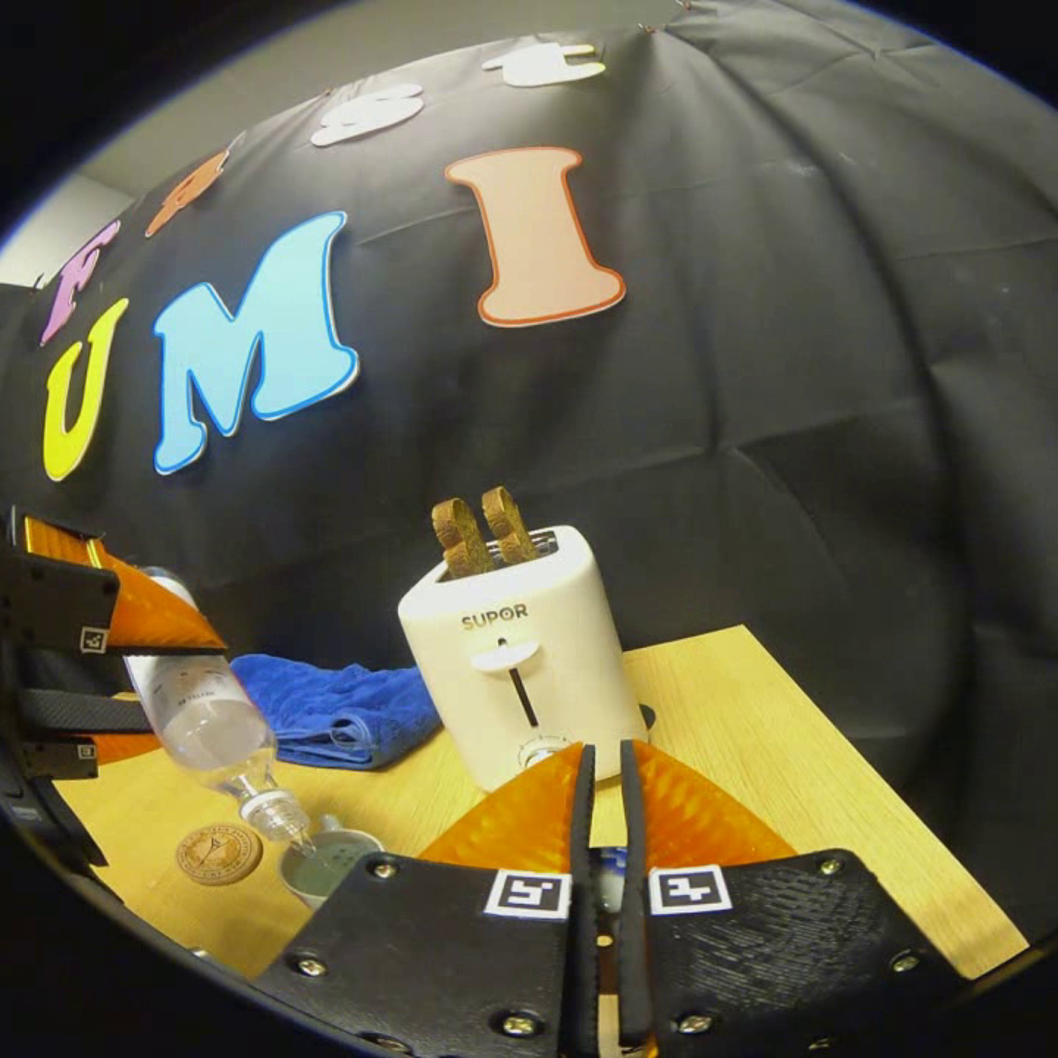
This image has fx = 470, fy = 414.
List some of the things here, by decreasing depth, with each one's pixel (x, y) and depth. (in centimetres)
blue letter M: [284, 319]; 38.8 cm
blue cloth: [357, 717]; 31.6 cm
white toaster: [522, 663]; 23.5 cm

